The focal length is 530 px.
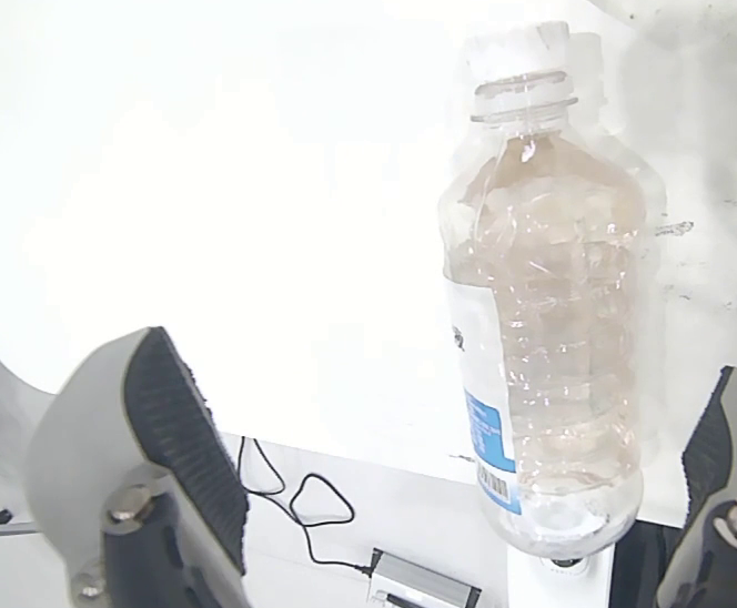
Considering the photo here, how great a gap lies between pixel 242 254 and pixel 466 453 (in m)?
0.150

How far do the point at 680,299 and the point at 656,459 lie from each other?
8.2 centimetres

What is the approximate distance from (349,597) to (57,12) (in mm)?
1483

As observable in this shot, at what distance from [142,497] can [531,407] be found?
0.122 meters

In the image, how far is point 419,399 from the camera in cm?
26.3

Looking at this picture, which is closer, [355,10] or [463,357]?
[463,357]

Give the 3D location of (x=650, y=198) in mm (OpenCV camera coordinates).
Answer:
(101, -39, 181)

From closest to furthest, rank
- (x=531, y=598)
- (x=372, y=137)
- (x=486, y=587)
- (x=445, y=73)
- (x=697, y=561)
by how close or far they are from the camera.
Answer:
(x=697, y=561), (x=445, y=73), (x=372, y=137), (x=531, y=598), (x=486, y=587)

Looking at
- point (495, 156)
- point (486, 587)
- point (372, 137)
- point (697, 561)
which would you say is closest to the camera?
point (697, 561)

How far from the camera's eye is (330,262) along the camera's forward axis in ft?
0.824

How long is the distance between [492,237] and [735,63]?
0.097 metres

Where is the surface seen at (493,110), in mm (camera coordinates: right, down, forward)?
(35, -55, 150)

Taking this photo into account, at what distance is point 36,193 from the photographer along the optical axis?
1.025 ft

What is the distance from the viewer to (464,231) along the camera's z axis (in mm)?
161

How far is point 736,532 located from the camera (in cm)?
7.1

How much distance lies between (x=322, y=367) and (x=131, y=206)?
0.410ft

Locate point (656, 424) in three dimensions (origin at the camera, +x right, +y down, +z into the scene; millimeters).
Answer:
(127, 53, 215)

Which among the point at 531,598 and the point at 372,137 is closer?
the point at 372,137

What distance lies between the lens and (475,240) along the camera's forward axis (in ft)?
0.516

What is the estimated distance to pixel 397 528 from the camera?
126.4 cm

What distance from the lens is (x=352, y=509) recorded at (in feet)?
4.250

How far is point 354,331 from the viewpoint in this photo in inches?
10.31

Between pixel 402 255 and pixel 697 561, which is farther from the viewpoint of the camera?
pixel 402 255
